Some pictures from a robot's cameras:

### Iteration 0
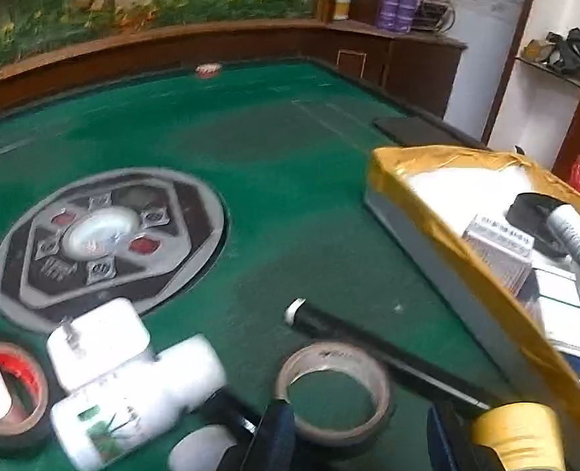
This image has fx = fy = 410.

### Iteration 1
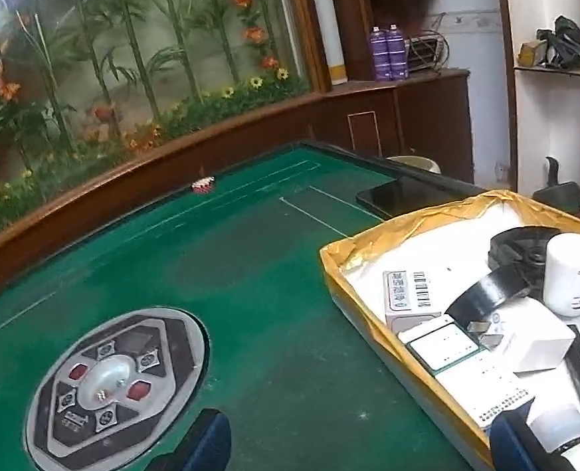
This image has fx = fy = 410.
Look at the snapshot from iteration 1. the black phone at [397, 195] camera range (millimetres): 405
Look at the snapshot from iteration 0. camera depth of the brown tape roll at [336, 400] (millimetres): 167
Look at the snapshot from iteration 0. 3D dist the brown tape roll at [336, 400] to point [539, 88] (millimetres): 1288
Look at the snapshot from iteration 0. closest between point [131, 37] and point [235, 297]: point [235, 297]
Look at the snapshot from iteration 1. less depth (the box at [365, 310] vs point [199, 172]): box at [365, 310]
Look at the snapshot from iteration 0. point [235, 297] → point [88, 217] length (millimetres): 137
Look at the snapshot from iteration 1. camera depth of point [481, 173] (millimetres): 1468
